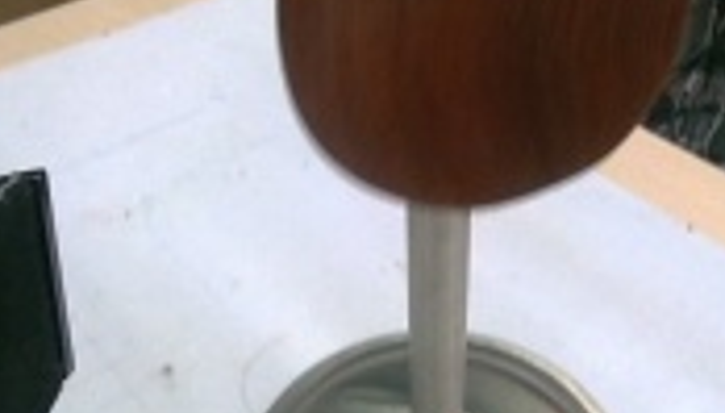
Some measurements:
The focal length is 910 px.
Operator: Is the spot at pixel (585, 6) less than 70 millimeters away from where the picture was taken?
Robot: No.
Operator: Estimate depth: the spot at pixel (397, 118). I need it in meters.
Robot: Somewhere near 0.157 meters.
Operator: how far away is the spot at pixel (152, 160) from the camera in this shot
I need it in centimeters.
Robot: About 51.3 centimeters.
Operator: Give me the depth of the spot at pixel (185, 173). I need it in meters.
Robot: Somewhere near 0.501 meters.
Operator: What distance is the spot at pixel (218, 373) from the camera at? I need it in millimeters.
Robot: 387 millimeters or so.
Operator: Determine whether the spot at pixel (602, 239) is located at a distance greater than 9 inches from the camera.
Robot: Yes.
